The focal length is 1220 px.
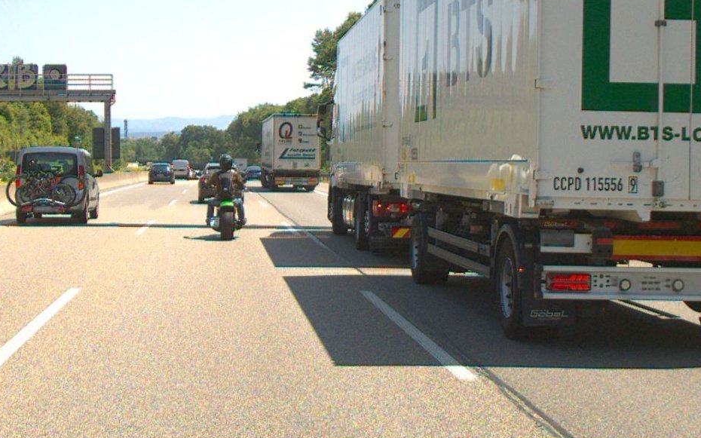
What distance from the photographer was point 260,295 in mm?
14301

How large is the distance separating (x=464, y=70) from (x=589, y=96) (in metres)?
3.73

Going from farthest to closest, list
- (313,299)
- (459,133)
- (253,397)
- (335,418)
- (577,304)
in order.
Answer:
(313,299), (459,133), (577,304), (253,397), (335,418)

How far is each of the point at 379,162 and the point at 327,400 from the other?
1145 cm

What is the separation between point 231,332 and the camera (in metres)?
11.1

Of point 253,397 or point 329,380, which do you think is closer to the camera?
point 253,397

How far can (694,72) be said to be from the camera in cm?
936

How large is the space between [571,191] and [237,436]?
3.54 metres

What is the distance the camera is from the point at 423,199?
1571 centimetres

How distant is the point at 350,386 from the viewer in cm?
850

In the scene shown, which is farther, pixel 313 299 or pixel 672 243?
pixel 313 299

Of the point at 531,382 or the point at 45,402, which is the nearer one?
the point at 45,402

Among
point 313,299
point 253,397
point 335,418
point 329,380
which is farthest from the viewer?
point 313,299

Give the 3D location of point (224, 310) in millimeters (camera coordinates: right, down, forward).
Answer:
(-1326, 916, 12751)

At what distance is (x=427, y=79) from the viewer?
1516cm

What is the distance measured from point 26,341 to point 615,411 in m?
5.05

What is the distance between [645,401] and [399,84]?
10268mm

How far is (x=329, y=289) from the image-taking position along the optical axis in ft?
49.6

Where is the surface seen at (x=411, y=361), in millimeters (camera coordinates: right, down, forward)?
(469, 1061, 9701)

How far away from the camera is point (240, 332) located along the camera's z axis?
36.6 ft

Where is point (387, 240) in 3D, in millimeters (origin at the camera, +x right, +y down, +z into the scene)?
(595, 319, 19848)

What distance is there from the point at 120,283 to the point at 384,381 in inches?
290

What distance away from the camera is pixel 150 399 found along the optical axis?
26.2ft
